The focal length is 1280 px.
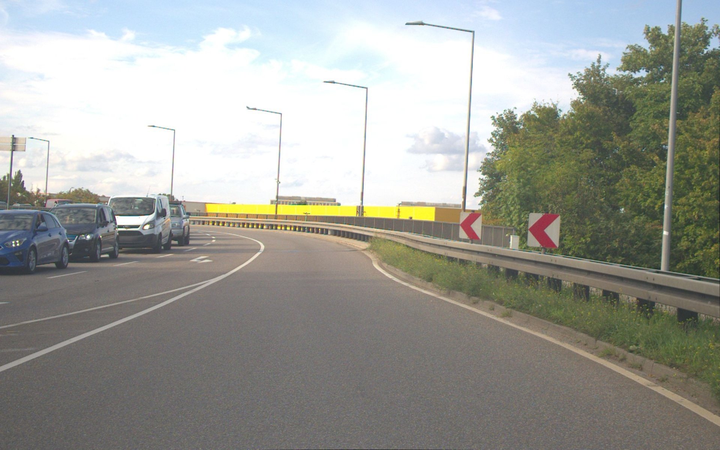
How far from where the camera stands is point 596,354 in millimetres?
13161

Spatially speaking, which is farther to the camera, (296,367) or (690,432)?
(296,367)

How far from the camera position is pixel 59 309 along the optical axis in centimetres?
1876

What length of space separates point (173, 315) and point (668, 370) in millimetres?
8226

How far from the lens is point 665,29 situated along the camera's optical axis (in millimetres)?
49277

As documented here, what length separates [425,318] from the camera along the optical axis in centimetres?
1746

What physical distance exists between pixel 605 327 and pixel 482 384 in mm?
3148

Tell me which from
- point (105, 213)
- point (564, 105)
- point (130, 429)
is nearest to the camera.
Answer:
point (130, 429)

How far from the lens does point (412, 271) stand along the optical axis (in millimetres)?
27862

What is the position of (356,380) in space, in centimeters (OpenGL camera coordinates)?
(-1, -138, -1118)

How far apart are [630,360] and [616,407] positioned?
8.56ft

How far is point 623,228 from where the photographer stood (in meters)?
33.3

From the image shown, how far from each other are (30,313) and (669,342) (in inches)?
374

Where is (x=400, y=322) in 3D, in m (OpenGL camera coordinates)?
(0.56, -1.32, -16.77)

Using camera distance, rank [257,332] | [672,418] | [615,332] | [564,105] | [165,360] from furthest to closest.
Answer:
[564,105] → [257,332] → [615,332] → [165,360] → [672,418]

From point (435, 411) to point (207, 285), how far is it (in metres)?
15.1

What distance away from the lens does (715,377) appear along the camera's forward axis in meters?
10.4

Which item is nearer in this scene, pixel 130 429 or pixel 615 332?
pixel 130 429

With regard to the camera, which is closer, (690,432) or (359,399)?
(690,432)

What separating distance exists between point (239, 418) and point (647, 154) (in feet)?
116

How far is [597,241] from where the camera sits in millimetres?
33681

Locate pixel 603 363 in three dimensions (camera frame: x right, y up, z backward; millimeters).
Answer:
(2423, -1404, -12655)

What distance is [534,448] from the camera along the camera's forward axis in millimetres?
8229
